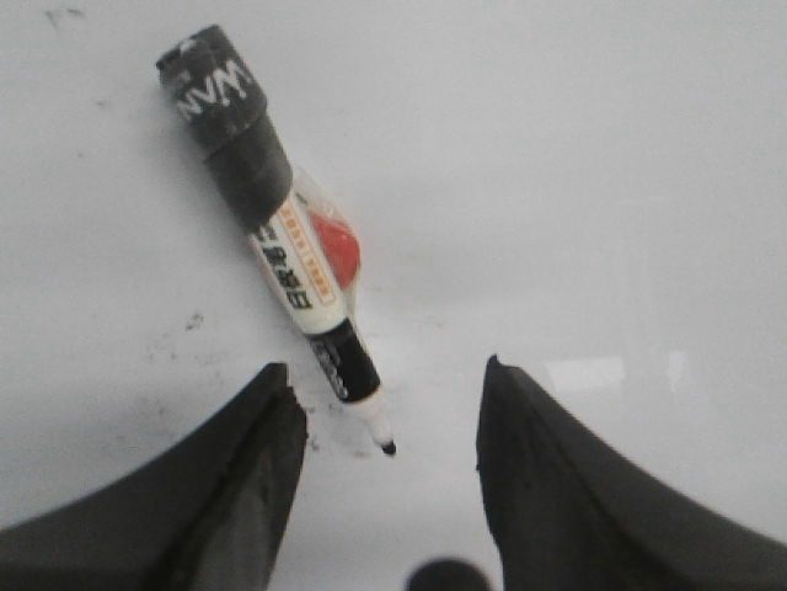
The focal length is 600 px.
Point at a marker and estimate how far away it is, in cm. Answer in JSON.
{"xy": [219, 99], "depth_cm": 13.5}
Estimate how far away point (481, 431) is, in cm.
12.5
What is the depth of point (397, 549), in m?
0.250
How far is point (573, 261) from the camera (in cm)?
19.2
